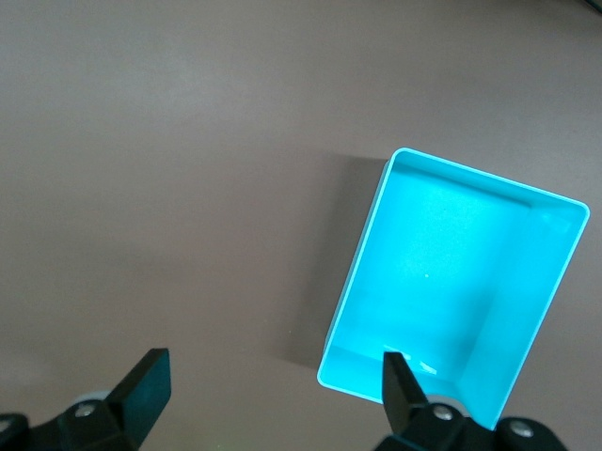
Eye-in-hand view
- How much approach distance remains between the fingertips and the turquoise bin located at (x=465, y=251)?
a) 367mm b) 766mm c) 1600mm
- a) 367mm
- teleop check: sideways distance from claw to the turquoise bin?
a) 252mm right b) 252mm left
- a) 252mm right
